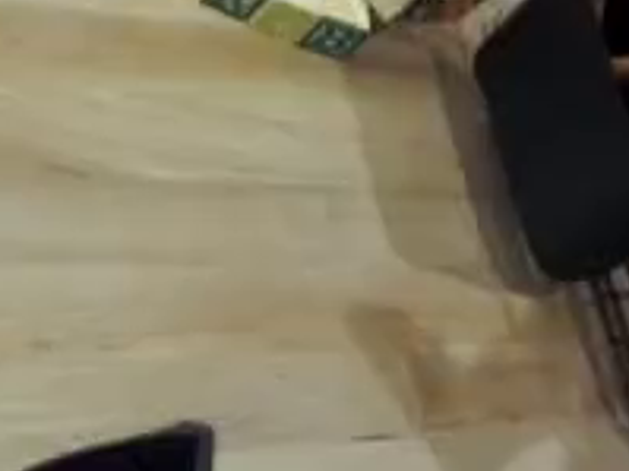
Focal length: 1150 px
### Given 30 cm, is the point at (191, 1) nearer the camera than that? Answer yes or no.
No

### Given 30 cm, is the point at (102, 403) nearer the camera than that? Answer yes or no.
No

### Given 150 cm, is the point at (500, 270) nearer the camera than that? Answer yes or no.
Yes

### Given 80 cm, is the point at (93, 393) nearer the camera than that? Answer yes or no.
Yes

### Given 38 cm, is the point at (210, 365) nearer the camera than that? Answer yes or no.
No

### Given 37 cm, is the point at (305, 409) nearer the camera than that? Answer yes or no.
No

